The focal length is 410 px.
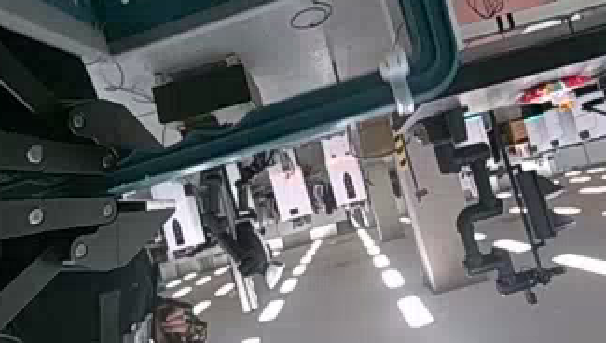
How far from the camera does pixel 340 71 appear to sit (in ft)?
11.290

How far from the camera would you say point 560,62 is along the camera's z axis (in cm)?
127.9

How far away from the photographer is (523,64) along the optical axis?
128.9 centimetres

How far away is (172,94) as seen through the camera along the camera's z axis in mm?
2534

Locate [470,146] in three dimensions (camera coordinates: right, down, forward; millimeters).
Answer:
(705, -106, 1648)

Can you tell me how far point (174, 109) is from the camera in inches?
99.61

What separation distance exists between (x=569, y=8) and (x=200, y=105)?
1.933 meters

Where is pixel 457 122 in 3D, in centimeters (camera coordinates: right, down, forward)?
(61.8, -19.8, 157.5)

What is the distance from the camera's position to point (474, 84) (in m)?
1.305

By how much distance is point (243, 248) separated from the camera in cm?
243.3

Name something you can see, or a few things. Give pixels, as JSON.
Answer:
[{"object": "lattice", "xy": [166, 0]}, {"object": "teal handle", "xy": [418, 49]}]

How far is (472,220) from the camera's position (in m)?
1.644
